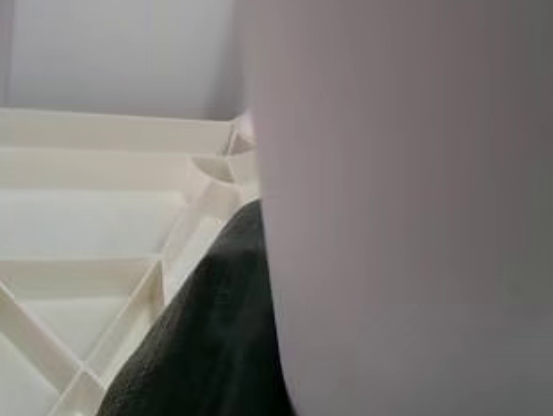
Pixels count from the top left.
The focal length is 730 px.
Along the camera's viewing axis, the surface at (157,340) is 0.065m out.
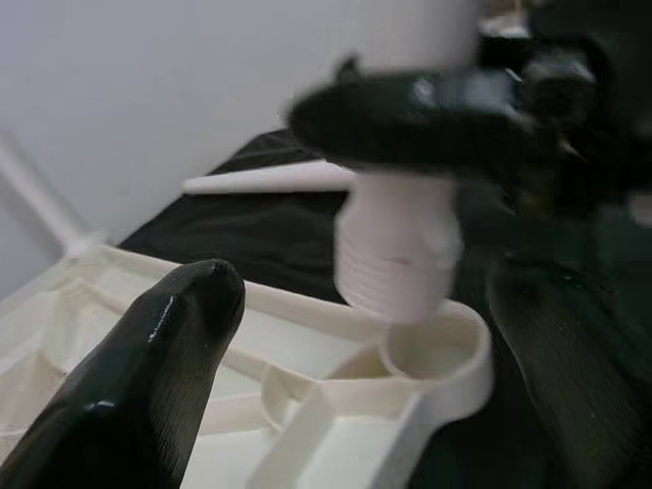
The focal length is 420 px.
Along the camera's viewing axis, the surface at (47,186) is 0.470m out.
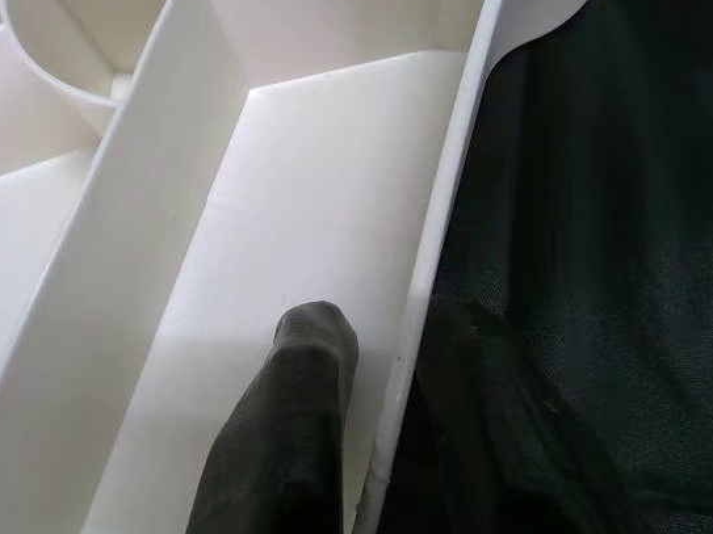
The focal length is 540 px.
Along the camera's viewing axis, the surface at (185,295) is 0.147m out.
